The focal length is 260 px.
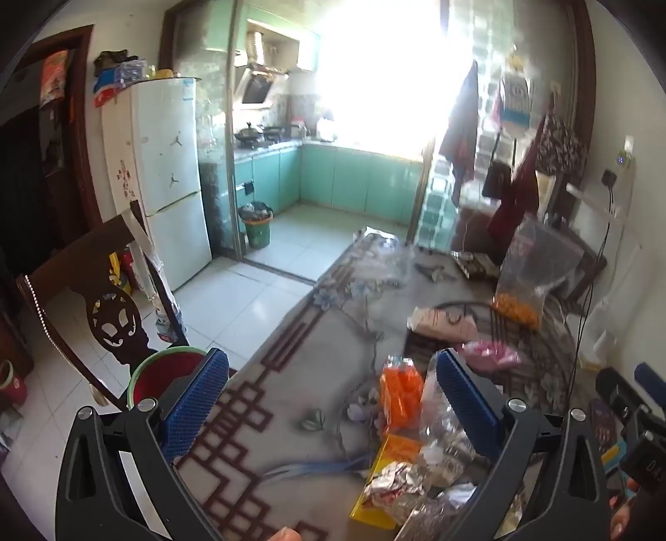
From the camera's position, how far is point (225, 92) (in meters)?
1.190

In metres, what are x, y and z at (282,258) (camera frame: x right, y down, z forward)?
(-0.406, -0.176, 2.015)

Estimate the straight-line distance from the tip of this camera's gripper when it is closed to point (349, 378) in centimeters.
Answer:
30.5

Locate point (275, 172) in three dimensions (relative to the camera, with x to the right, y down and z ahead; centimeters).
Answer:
(-58.4, -107.8, 235.7)

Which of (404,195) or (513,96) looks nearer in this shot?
(513,96)

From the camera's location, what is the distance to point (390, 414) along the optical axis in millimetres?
327

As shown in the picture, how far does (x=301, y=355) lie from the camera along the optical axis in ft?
1.432

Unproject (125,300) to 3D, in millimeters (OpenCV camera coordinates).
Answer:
(-567, 55, 523)

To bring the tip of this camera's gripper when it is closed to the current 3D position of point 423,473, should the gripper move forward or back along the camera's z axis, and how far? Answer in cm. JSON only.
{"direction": "forward", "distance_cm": 8.2}

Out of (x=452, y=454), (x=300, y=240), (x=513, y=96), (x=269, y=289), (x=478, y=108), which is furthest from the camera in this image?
(x=300, y=240)

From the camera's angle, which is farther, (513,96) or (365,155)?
(365,155)

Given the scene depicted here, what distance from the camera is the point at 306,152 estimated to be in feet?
8.665

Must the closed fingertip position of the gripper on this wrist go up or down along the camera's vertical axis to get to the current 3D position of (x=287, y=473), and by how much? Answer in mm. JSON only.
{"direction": "down", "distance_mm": 226}

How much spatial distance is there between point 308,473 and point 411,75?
10.616 feet

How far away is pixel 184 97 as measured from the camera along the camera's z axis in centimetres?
106.8

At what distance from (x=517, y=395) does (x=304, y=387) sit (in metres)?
0.409

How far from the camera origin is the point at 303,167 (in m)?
2.762

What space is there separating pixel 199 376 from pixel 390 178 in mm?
2699

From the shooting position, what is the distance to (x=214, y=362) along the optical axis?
9.4cm

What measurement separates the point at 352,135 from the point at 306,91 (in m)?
0.900

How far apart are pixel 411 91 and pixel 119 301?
3.098 meters

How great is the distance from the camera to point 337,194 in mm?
2805

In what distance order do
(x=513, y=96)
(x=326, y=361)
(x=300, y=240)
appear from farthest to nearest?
(x=300, y=240)
(x=513, y=96)
(x=326, y=361)

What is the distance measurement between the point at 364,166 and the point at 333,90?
3.906ft

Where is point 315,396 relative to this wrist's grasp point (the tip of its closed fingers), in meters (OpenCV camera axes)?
(-0.028, 0.149, 0.243)

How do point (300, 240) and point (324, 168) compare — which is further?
point (324, 168)

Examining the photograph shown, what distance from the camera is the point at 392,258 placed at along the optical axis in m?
0.719
